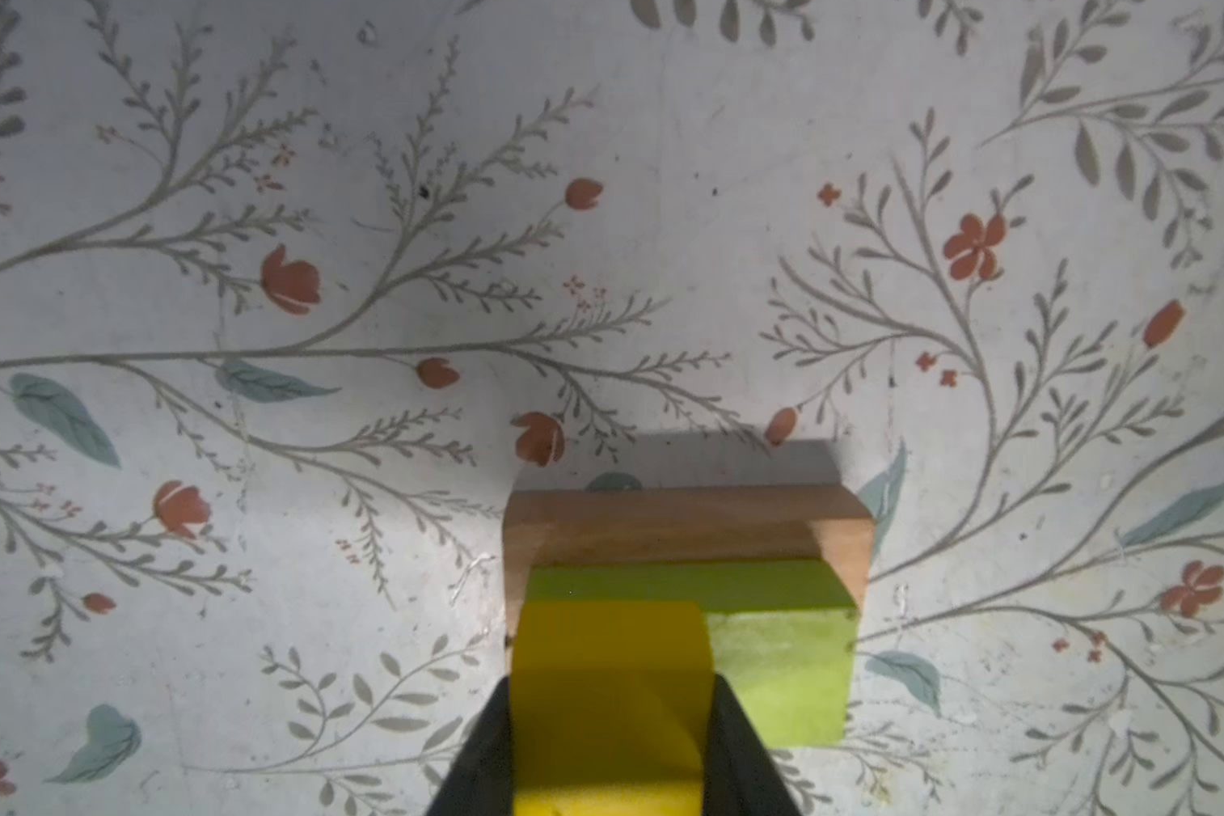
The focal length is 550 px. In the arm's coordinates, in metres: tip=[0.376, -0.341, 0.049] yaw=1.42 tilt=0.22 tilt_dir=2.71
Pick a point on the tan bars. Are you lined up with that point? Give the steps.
Tan bars: at (679, 519)
Where the gripper would land: (605, 712)
Offset right in the picture: about 0.016 m
Offset up in the picture: about 0.023 m
Picture right, in the arm's axes = (cos(yaw), sin(yaw)) = (cos(1.42), sin(1.42)) = (0.150, 0.989)
Picture up, in the arm's axes = (-sin(yaw), cos(yaw)) = (-0.989, 0.150)
Move = offset right * picture right + offset up * picture up = 0.016 * (0.150, 0.989) + 0.023 * (-0.989, 0.150) = (-0.020, 0.019) m
New position = tip + move = (0.376, -0.341) + (-0.020, 0.019) = (0.356, -0.322) m
Length of the move = sqrt((-0.020)^2 + 0.019^2) = 0.028 m
Lined up (within 0.02 m)? 0.028 >= 0.02, so no
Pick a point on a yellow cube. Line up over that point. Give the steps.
Yellow cube: at (606, 701)
Where the gripper would land: (605, 712)
Offset right in the picture: about -0.001 m
Offset up in the picture: about 0.011 m
Picture right, in the arm's axes = (cos(yaw), sin(yaw)) = (cos(1.42), sin(1.42)) = (0.150, 0.989)
Picture up, in the arm's axes = (-sin(yaw), cos(yaw)) = (-0.989, 0.150)
Move = offset right * picture right + offset up * picture up = -0.001 * (0.150, 0.989) + 0.011 * (-0.989, 0.150) = (-0.011, 0.001) m
New position = tip + move = (0.376, -0.341) + (-0.011, 0.001) = (0.365, -0.340) m
Length of the move = sqrt((-0.011)^2 + 0.001^2) = 0.011 m
Lined up to begin with (within 0.02 m)? 0.011 < 0.02, so yes
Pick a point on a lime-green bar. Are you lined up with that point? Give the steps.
Lime-green bar: at (764, 640)
Where the gripper would land: (605, 712)
Offset right in the picture: about 0.028 m
Offset up in the picture: about 0.008 m
Picture right, in the arm's axes = (cos(yaw), sin(yaw)) = (cos(1.42), sin(1.42)) = (0.150, 0.989)
Picture up, in the arm's axes = (-sin(yaw), cos(yaw)) = (-0.989, 0.150)
Move = offset right * picture right + offset up * picture up = 0.028 * (0.150, 0.989) + 0.008 * (-0.989, 0.150) = (-0.004, 0.029) m
New position = tip + move = (0.376, -0.341) + (-0.004, 0.029) = (0.372, -0.312) m
Length of the move = sqrt((-0.004)^2 + 0.029^2) = 0.029 m
Lined up (within 0.02 m)? 0.029 >= 0.02, so no
